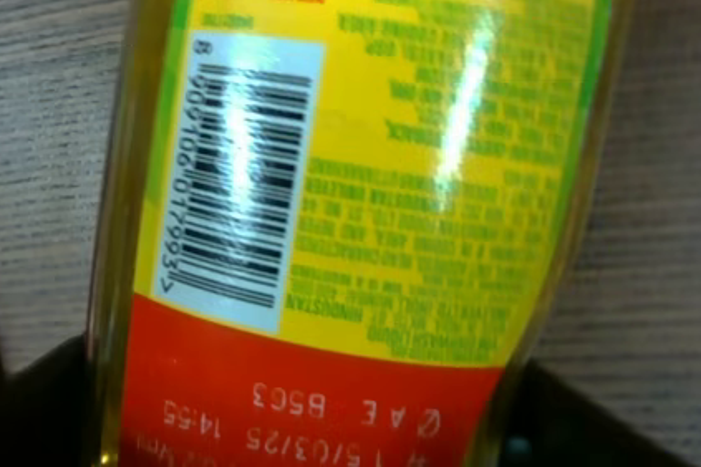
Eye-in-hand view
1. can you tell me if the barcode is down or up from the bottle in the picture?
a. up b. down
b
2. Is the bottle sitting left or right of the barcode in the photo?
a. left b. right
b
